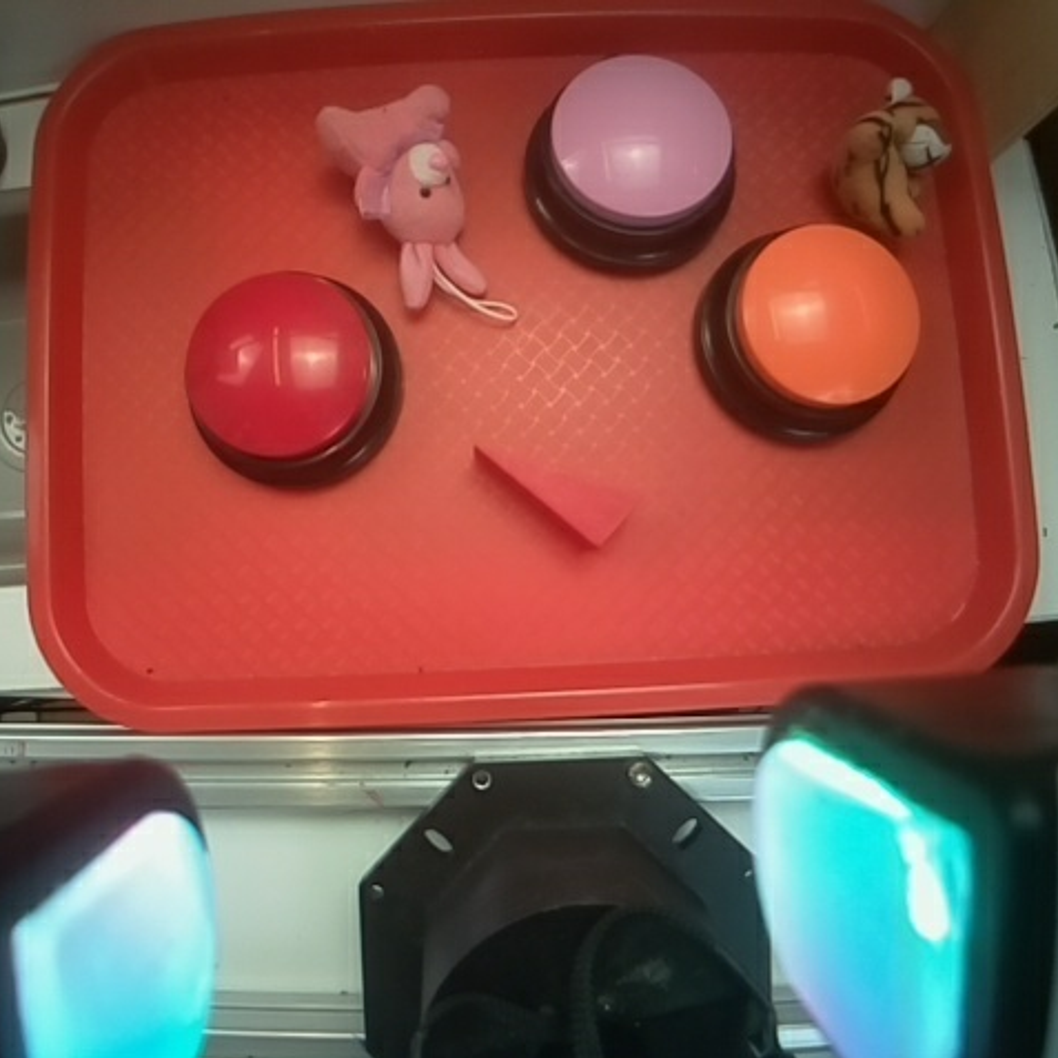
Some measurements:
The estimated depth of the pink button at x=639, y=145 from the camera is 276 mm.
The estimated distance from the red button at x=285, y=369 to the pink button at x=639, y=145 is 161 mm.
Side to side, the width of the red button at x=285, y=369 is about 83 mm.
